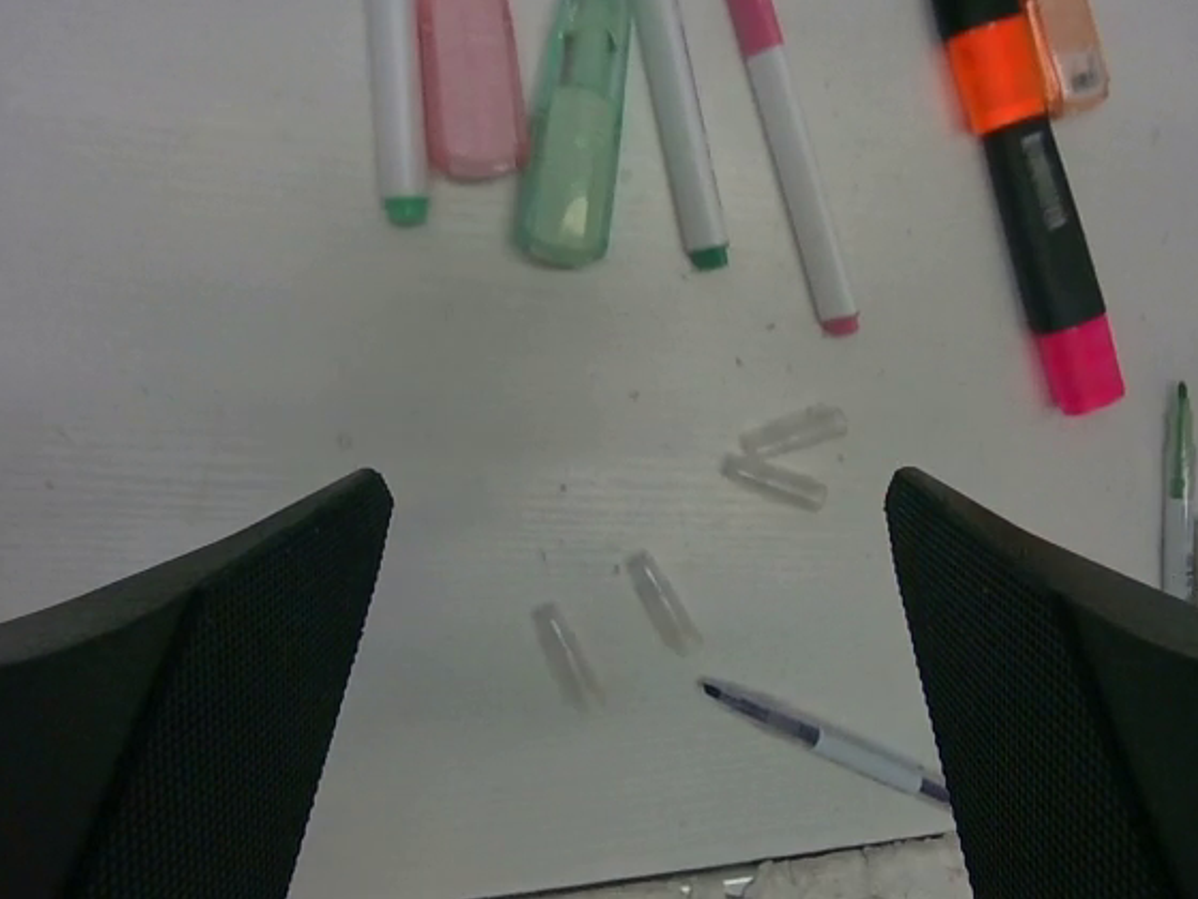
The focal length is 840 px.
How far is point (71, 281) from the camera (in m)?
0.214
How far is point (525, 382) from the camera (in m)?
0.251
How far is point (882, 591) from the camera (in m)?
0.295
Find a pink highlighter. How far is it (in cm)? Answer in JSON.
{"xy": [471, 73], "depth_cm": 22.6}
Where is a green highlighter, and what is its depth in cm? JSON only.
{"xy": [580, 95], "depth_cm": 23.7}
